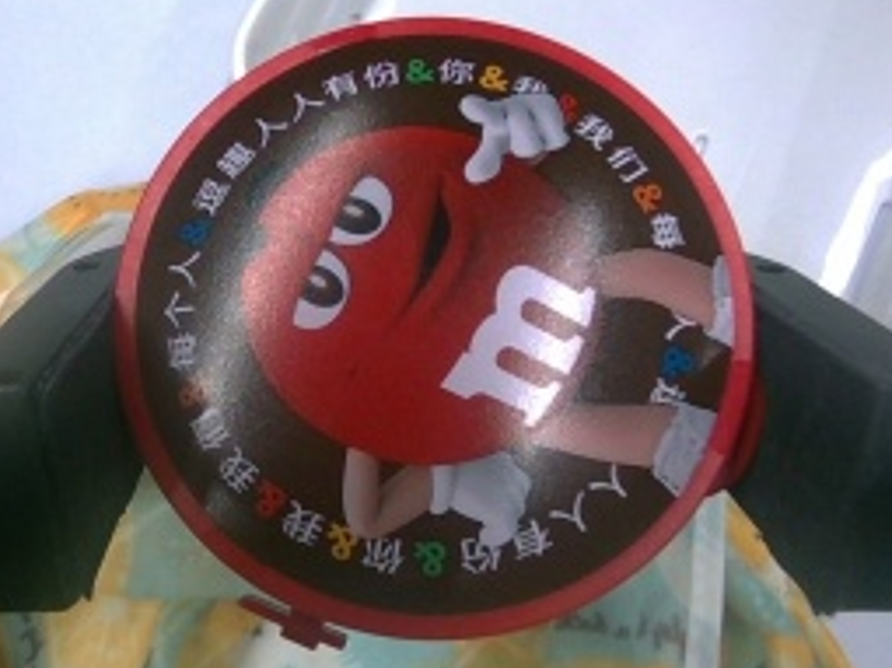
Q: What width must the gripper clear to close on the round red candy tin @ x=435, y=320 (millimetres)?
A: Roughly 71mm.
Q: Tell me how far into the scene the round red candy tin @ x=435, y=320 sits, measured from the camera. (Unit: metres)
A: Its depth is about 0.088m.
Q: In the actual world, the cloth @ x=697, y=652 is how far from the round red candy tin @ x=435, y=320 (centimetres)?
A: About 12.6cm.
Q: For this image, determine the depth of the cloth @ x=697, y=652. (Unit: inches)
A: The depth is 6.5in.
